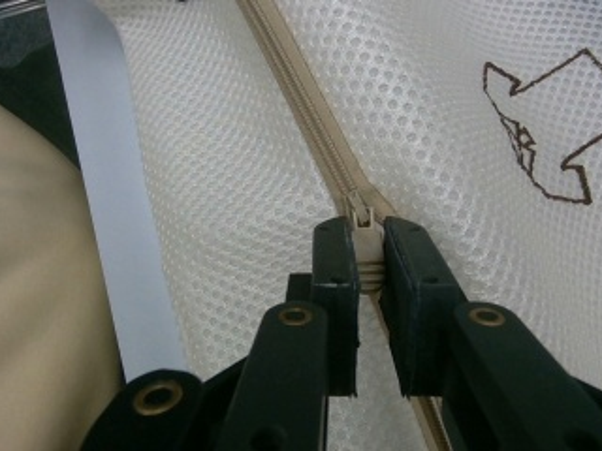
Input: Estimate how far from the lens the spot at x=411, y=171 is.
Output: Approximately 10.0 centimetres.
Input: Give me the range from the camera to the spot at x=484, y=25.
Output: Approximately 16.9 centimetres.
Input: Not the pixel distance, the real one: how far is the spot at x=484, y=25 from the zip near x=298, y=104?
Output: Approximately 11.0 centimetres.
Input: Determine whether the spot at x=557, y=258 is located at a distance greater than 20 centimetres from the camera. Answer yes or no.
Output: No.
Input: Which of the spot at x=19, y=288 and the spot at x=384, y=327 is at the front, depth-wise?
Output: The spot at x=384, y=327.
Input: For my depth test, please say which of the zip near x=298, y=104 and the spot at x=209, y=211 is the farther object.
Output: The spot at x=209, y=211.
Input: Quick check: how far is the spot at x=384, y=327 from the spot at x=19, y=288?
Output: Approximately 17.1 centimetres.
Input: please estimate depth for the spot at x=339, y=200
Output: Approximately 10.7 centimetres.
